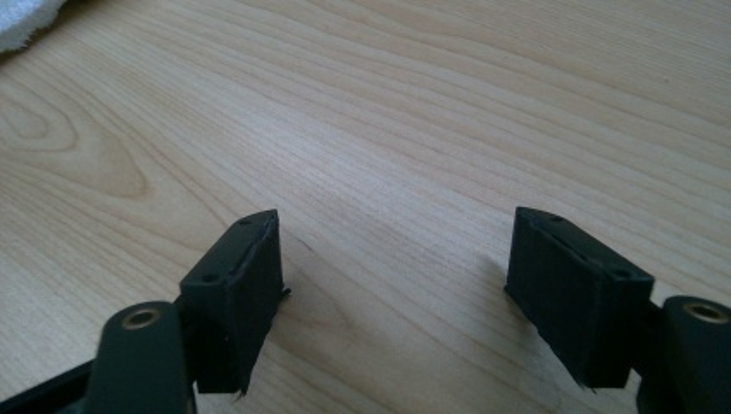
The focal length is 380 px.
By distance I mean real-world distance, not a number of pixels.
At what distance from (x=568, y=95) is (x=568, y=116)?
0.037ft

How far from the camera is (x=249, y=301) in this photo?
0.070 m

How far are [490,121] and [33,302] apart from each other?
15.8 cm

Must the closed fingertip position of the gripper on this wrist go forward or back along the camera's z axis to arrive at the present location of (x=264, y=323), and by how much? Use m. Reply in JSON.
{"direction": "back", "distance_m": 0.034}

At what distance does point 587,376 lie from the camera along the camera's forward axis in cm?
6.8

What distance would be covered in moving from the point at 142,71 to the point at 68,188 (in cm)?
5.8

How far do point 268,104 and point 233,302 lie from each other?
9.9 cm

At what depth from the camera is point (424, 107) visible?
0.144 metres

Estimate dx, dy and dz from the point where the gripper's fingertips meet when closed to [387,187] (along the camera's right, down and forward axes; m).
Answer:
(-0.001, -0.013, 0.014)

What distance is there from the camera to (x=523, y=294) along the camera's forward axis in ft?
0.303

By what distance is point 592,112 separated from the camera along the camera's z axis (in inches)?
5.66

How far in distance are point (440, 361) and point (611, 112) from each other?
11.6 cm

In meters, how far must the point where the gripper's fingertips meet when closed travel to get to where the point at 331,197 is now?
0.025

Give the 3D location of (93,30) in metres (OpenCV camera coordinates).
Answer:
(-0.122, -0.079, 0.167)

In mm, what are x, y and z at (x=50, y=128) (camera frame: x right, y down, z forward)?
(-117, -29, 138)

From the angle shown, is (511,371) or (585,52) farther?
(585,52)

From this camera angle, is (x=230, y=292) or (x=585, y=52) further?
(x=585, y=52)

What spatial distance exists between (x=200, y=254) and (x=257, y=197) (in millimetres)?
25

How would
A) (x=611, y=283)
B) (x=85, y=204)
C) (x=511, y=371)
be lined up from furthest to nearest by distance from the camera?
(x=85, y=204)
(x=511, y=371)
(x=611, y=283)

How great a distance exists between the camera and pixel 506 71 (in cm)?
15.5

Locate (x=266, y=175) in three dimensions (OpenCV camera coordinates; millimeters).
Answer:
(-34, -11, 128)

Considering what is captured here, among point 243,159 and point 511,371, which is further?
point 243,159

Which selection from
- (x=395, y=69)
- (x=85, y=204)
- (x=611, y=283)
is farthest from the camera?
(x=395, y=69)

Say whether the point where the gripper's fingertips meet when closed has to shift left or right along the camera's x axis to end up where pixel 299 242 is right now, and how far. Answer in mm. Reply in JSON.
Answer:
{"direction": "left", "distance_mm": 29}

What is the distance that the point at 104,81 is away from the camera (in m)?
0.150

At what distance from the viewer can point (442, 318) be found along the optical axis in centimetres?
10.5

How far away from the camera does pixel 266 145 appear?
13.4 centimetres
